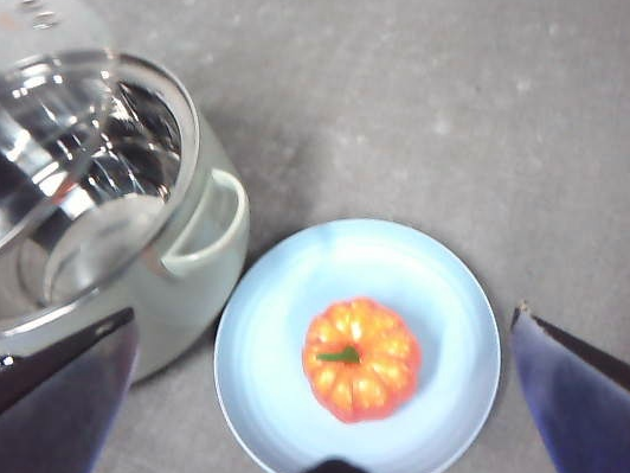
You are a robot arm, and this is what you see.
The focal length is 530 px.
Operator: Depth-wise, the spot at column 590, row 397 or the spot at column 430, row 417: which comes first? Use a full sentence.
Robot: Between the spot at column 590, row 397 and the spot at column 430, row 417, the one that comes first in depth is the spot at column 590, row 397.
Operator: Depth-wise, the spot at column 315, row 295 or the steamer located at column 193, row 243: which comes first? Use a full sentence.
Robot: Between the spot at column 315, row 295 and the steamer located at column 193, row 243, the one that comes first in depth is the steamer located at column 193, row 243.
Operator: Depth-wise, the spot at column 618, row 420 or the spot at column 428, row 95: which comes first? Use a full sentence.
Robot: Between the spot at column 618, row 420 and the spot at column 428, row 95, the one that comes first in depth is the spot at column 618, row 420.
